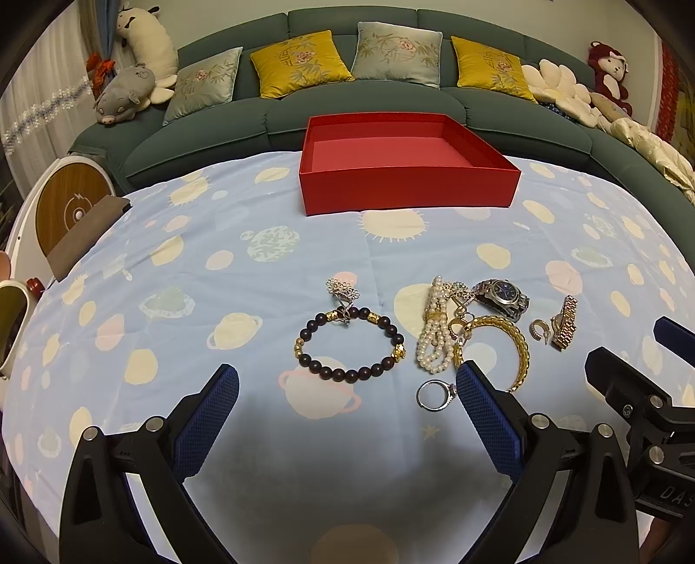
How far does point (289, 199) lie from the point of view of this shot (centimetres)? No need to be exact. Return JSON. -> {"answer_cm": 30}
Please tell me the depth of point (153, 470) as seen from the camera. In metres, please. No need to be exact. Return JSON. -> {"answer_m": 0.04}
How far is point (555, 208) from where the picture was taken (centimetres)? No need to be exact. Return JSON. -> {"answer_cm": 27}
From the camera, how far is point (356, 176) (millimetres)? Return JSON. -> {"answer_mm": 239}
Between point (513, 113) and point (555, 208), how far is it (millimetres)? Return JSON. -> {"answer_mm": 812}
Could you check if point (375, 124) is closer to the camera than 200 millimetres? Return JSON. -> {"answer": false}
